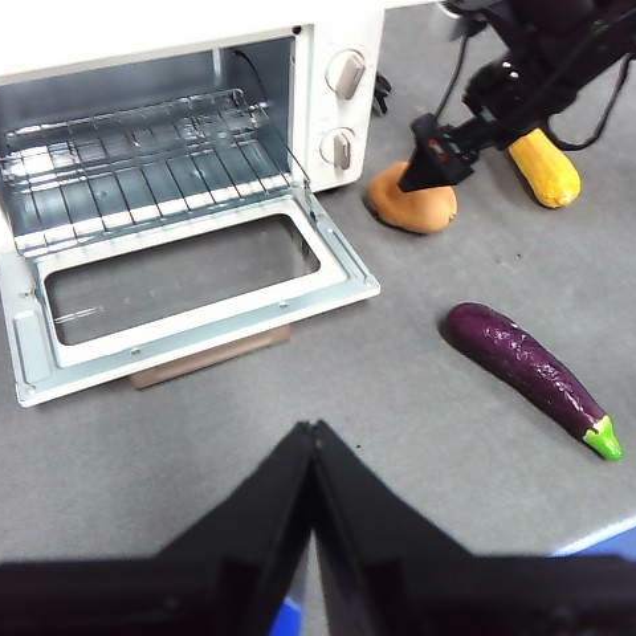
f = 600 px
In gripper-forward terms, how far away is the wooden block @ (158, 374) from the tips? Give it in m. Answer: 0.333 m
On which side, left or right, of the fingers is the wooden block @ (158, 374)? Answer: Left
